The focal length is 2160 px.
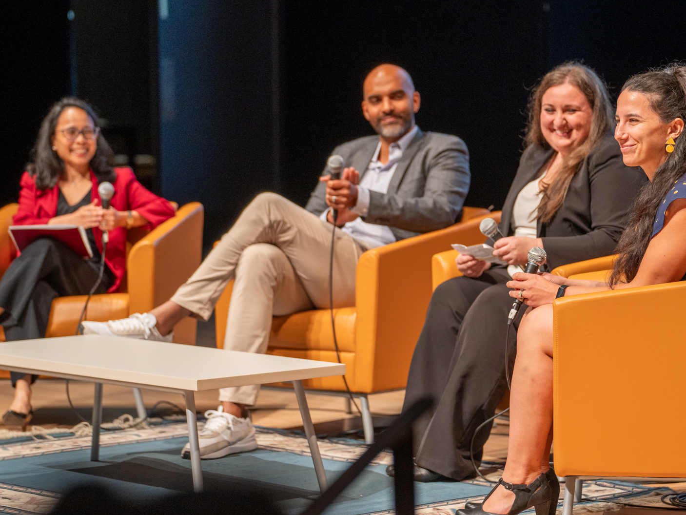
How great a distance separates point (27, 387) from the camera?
25.3 ft

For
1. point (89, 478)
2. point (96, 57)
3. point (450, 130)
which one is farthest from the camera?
point (96, 57)

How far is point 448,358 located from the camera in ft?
20.4

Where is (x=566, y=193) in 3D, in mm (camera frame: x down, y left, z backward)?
(-191, -664, -6397)

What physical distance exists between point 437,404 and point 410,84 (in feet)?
8.20

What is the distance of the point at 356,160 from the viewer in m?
8.47

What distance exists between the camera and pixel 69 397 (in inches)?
331

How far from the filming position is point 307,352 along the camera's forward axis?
7.33 m

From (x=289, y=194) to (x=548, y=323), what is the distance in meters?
10.1

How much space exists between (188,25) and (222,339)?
7.15 meters

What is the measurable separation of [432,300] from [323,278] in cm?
110

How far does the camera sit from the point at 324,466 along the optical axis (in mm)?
6334

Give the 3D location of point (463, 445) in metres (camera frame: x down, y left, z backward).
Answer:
(0.52, -0.34, -5.99)

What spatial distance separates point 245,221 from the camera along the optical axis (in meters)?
7.33

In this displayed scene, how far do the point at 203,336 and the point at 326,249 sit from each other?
489 cm

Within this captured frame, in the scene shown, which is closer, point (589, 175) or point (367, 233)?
point (589, 175)

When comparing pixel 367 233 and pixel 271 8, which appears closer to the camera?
pixel 367 233

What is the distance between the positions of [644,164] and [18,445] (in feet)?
8.94

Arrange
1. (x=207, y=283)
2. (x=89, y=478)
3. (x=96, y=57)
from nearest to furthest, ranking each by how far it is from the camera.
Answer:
(x=89, y=478)
(x=207, y=283)
(x=96, y=57)

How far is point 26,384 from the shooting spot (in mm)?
7731

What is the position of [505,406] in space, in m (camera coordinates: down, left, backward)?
(0.45, -0.49, -6.45)

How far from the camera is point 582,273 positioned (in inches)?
231

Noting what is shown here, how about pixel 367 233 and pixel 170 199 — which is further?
pixel 170 199
